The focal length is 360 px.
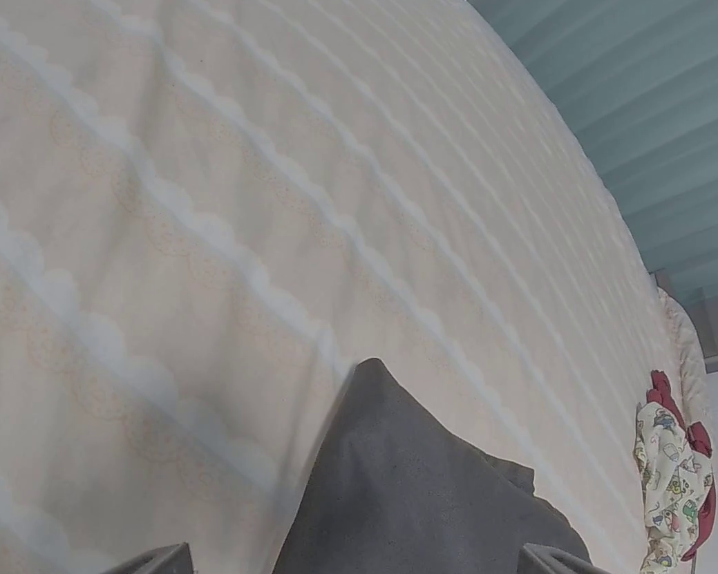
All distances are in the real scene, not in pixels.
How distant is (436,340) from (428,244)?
0.081 meters

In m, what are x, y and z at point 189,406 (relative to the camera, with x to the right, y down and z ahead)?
(-0.073, 0.049, 0.139)

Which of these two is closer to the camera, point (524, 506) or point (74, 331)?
point (74, 331)

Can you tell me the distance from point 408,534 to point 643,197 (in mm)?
1685

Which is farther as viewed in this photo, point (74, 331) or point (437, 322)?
point (437, 322)

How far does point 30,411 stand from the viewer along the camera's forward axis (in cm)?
10.0

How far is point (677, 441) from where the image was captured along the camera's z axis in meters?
0.480

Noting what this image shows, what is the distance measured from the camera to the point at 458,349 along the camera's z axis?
26.3cm

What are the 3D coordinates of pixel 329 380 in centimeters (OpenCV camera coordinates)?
(-1.6, 4.9, 18.6)

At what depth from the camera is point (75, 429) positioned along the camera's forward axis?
0.353 ft

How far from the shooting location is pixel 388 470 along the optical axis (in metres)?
0.158

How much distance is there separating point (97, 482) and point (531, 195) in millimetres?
565

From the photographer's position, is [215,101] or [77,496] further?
[215,101]

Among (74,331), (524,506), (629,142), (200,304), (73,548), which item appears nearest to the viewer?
(73,548)

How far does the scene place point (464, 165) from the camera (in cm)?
38.9

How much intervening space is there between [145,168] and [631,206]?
5.649 ft

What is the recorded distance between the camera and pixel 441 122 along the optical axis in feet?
1.314

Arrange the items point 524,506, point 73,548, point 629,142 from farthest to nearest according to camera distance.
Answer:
point 629,142 > point 524,506 > point 73,548

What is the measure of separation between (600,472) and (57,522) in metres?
0.527

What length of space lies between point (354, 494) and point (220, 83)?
10.34 inches

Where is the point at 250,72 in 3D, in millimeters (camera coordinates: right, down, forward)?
(-76, -160, 247)

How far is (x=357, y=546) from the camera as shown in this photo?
0.132m

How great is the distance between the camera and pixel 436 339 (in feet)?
0.826
